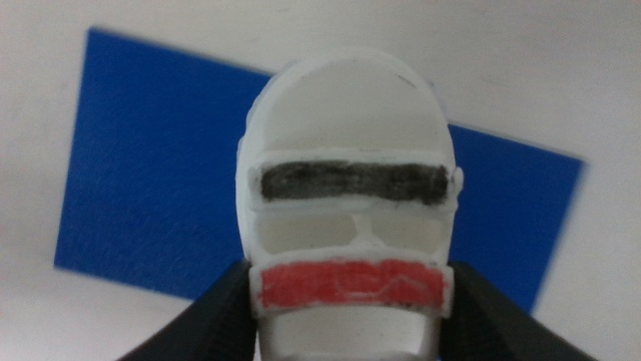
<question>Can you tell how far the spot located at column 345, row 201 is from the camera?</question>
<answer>9.5 cm</answer>
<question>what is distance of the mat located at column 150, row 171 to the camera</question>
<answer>17.6 cm</answer>
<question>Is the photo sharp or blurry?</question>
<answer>Somewhat blurry</answer>
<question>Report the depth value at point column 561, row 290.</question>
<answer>19.3 cm</answer>
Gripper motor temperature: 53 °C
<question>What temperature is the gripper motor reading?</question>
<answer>53 °C</answer>
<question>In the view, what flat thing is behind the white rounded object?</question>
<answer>A blue rectangle</answer>
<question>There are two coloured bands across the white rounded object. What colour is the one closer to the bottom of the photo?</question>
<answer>The lower band is red.</answer>
